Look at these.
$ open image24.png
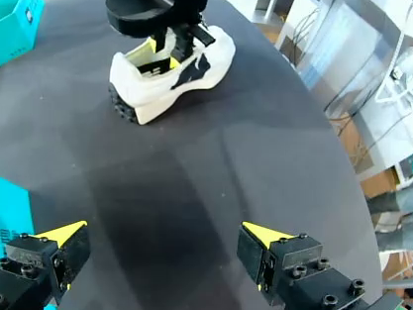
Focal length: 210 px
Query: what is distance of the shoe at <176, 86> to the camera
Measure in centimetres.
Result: 33.5 centimeters
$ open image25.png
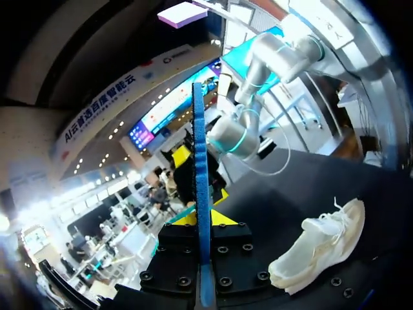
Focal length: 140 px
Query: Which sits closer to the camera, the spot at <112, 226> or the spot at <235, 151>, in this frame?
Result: the spot at <235, 151>
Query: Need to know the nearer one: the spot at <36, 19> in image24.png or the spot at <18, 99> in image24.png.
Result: the spot at <18, 99> in image24.png
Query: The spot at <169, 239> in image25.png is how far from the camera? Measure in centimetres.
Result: 7.0 centimeters
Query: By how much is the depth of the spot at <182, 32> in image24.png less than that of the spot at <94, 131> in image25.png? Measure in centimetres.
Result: 446.4 centimeters
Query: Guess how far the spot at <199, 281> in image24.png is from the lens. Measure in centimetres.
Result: 27.0 centimeters
